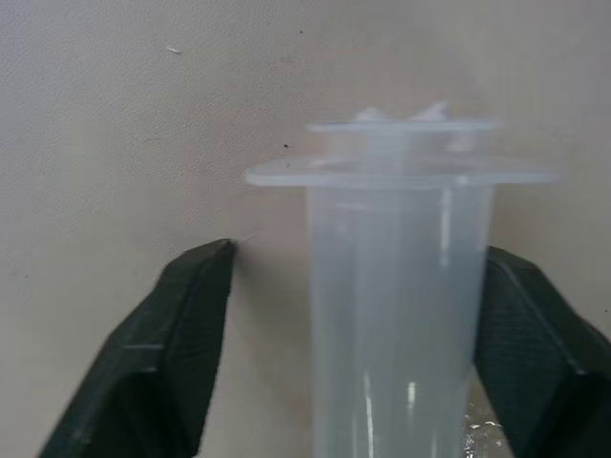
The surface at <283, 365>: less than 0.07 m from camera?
No.
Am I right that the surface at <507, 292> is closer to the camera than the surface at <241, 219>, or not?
Yes.
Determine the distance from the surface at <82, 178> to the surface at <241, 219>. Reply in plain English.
Estimated: 0.042 m.
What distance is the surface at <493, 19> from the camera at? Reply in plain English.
Around 0.083 m.
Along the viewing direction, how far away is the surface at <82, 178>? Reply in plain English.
Looks like 0.095 m.
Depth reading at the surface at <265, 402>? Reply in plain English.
0.099 m from the camera.
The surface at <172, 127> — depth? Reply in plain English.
The camera is 0.092 m from the surface at <172, 127>.
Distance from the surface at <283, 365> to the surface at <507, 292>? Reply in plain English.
Best guess: 0.058 m.
